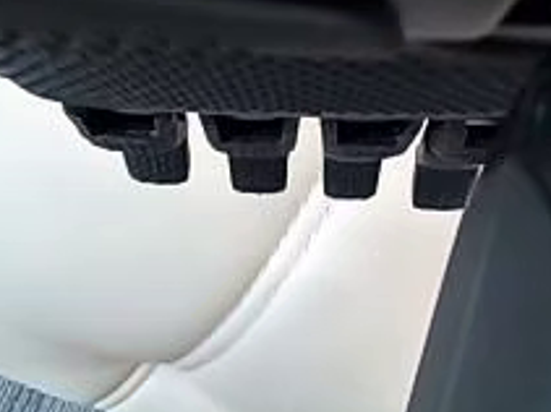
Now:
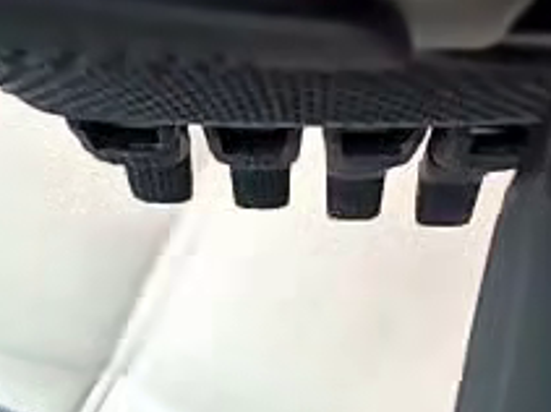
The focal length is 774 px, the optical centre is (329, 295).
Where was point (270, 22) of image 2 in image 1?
on the gripper
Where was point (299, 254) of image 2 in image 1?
out of view
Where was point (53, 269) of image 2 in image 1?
out of view
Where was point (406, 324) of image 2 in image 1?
out of view
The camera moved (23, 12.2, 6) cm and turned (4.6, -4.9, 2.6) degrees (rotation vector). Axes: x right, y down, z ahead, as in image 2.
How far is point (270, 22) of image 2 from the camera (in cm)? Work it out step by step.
In image 1: it moves with the camera, so can't triangulate
Depth ≈ 5.2 cm
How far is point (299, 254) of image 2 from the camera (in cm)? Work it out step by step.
In image 1: out of view, so can't triangulate
Depth ≈ 25.6 cm
